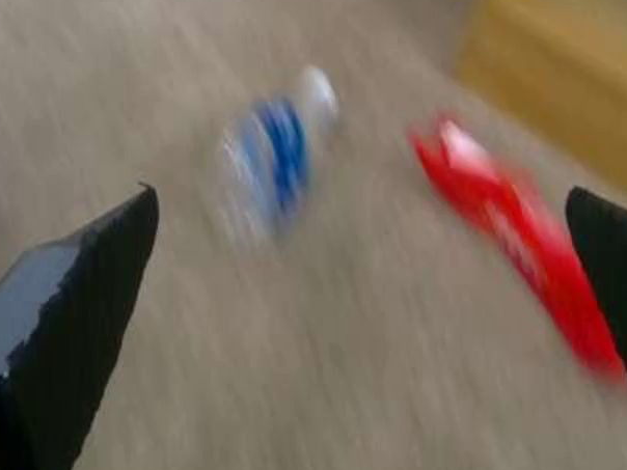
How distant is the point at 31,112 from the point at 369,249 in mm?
313

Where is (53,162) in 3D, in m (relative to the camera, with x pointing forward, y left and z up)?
(0.419, 0.219, 0.046)

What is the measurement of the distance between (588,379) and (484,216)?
4.99 inches

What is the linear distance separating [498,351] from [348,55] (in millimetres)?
288

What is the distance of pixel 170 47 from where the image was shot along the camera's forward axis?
51.1cm

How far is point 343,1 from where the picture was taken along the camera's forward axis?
59.4 centimetres

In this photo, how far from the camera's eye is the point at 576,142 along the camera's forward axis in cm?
49.7

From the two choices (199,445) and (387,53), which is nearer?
(199,445)

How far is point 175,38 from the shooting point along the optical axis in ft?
1.70

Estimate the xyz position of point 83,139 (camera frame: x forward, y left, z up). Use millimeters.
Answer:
(436, 202, 63)

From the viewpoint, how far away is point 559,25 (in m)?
0.46

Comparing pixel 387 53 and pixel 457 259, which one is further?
pixel 387 53

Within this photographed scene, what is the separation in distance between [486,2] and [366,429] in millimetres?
341

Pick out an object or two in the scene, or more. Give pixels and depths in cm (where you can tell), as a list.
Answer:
- clear bottle [275, 154]
- red wrapper [515, 237]: 41.6 cm

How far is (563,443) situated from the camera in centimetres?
35.8

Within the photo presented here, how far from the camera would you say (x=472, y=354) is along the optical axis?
38.3cm

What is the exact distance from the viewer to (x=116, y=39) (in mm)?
505
